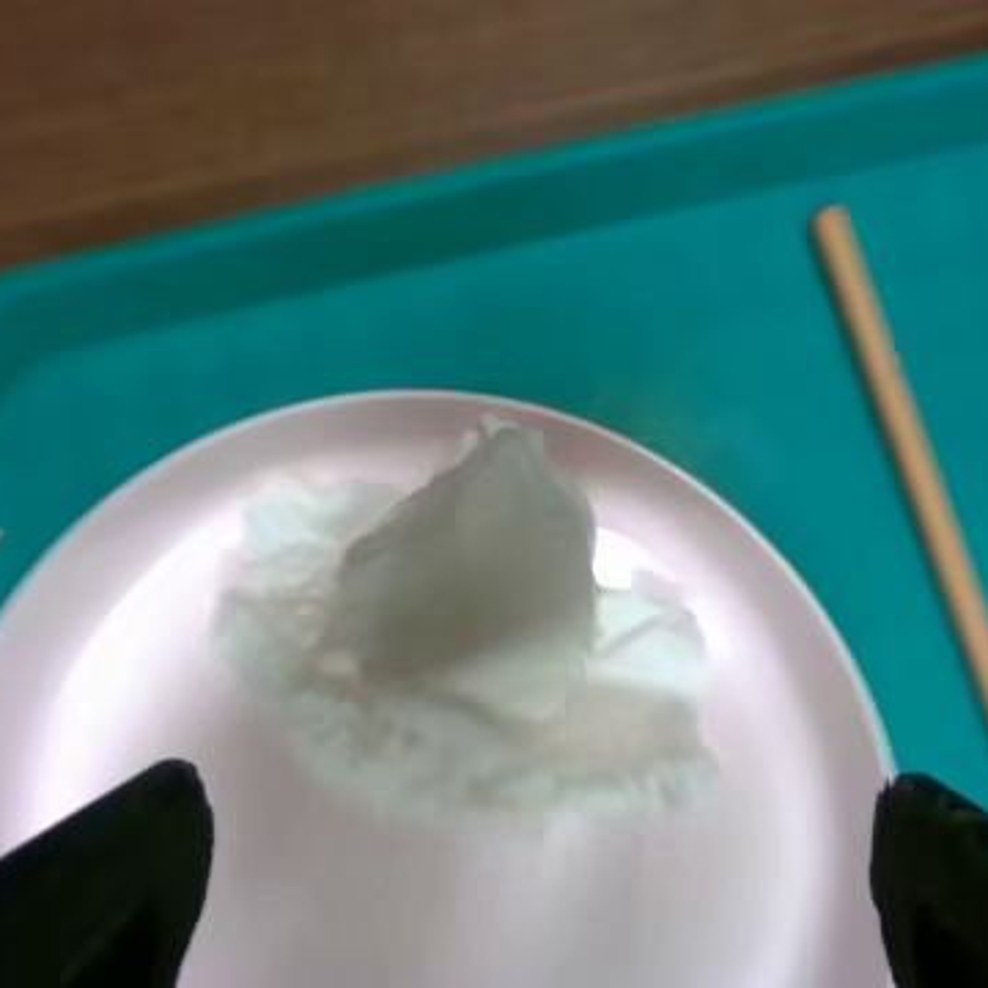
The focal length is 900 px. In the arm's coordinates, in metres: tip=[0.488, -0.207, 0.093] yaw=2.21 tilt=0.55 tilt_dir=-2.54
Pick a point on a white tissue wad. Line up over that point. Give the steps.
White tissue wad: at (484, 728)
Going straight down, the gripper lands at: (531, 704)
Gap right in the image ~ -0.009 m
Gap up in the image ~ -0.004 m
Image right, in the arm's axes = (cos(yaw), sin(yaw)) = (cos(2.21), sin(2.21)) = (-0.597, 0.803)
Image up, in the arm's axes = (-sin(yaw), cos(yaw)) = (-0.803, -0.597)
Move = gap right * image right + gap up * image up = -0.009 * (-0.597, 0.803) + (-0.004) * (-0.803, -0.597) = (0.009, -0.005) m
Goal = tip + move = (0.488, -0.207) + (0.009, -0.005) = (0.497, -0.212) m
Length of the move = sqrt(0.009**2 + (-0.005)**2) = 0.010 m
Already lined up (within 0.02 m)? 0.010 < 0.02, so yes
